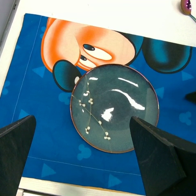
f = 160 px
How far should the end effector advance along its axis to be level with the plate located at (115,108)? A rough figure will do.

16 centimeters.

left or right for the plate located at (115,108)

Right.

